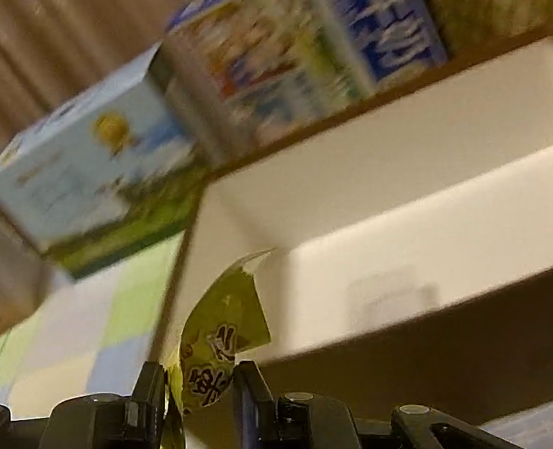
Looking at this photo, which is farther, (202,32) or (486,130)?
(202,32)

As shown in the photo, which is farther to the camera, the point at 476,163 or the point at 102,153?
the point at 102,153

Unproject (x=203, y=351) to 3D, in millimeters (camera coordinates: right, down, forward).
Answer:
(-17, 30, 121)

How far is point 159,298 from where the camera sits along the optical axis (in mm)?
592

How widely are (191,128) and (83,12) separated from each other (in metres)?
1.04

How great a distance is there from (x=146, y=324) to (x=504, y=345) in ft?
1.36

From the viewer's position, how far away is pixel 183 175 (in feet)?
2.08

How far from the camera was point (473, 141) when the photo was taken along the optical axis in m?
0.45

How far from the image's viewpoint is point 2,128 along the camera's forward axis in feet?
5.11

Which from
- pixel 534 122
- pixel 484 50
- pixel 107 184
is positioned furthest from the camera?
pixel 107 184

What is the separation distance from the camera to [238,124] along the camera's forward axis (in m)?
0.66

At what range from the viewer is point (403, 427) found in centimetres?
8.6

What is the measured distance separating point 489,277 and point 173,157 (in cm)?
38.7

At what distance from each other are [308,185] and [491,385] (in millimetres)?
266

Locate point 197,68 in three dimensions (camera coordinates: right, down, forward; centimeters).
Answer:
(-9.1, -19.0, 61.8)

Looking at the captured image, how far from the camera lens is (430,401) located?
0.935 feet

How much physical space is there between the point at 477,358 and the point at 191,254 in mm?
239

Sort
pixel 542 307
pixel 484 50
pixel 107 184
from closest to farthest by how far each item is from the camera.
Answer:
pixel 542 307 → pixel 484 50 → pixel 107 184

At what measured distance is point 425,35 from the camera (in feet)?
1.85

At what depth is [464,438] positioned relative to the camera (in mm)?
82

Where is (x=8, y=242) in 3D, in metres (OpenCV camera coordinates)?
(-0.412, 0.026, 0.745)

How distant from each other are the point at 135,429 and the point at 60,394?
1.726 feet
